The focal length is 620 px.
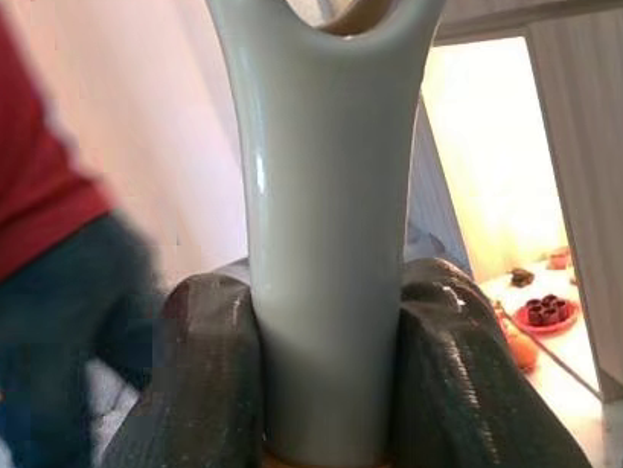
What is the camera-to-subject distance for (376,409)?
0.09m

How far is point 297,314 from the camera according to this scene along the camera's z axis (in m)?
0.08

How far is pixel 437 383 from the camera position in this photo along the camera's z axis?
0.235 ft

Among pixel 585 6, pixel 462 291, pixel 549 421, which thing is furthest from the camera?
pixel 585 6

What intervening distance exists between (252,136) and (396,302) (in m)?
0.03

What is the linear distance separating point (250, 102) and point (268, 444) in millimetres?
48

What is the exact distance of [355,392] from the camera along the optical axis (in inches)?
3.26

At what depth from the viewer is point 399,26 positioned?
69 mm

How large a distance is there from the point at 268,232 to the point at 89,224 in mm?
1073

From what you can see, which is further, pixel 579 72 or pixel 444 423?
pixel 579 72

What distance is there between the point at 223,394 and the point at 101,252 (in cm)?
108.0

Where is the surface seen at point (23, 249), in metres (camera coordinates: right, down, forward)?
(-0.472, 0.024, 0.986)

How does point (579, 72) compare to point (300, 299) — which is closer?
point (300, 299)

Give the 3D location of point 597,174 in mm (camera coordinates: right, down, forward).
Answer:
(461, -95, 1030)

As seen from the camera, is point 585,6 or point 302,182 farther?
point 585,6

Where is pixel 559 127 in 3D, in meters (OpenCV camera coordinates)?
(0.425, -0.183, 1.098)

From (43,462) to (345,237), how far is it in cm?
114.3

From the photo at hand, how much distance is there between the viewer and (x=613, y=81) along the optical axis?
0.92m

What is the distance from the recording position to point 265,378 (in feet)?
0.27

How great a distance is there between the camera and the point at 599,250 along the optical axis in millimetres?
1105

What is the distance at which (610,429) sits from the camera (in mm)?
1214

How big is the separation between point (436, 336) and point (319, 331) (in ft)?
0.05

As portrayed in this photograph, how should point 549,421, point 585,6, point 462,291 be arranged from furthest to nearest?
point 585,6, point 462,291, point 549,421
